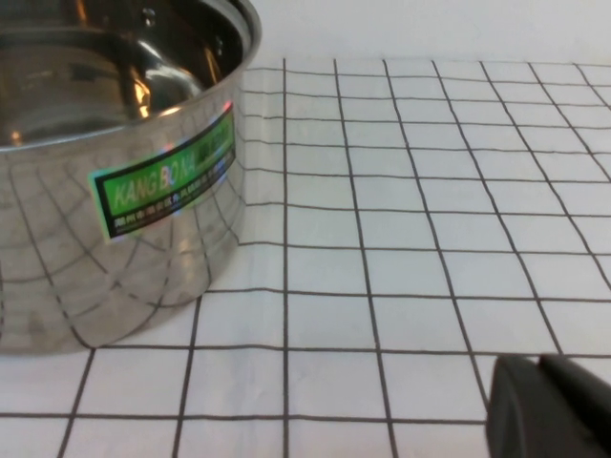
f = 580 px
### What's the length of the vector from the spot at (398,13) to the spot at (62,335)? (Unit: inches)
16.1 inches

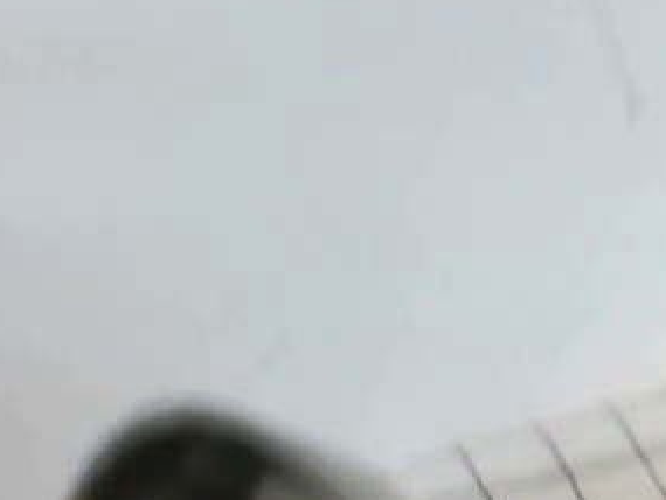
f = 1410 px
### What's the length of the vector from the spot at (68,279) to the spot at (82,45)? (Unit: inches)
3.6 inches

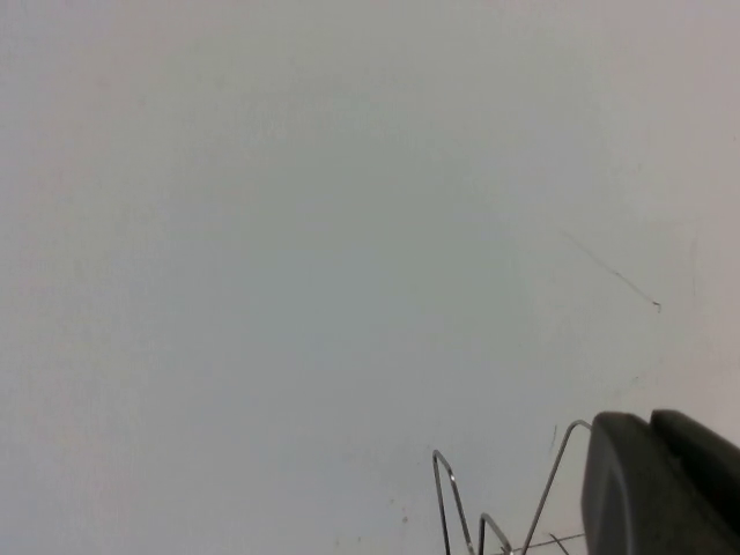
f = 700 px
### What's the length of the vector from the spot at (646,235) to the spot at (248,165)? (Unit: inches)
14.1 inches

